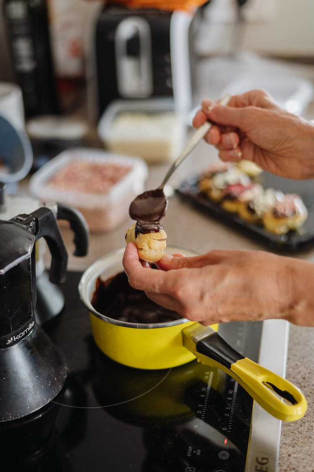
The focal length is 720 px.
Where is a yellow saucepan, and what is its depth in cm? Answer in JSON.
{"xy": [184, 346], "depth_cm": 77.6}
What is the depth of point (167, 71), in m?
1.27
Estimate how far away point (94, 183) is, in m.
1.06
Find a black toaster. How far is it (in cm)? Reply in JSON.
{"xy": [141, 57], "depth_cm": 127.3}
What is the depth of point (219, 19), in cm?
152.2
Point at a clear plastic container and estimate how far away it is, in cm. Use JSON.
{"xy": [91, 190], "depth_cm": 104.6}
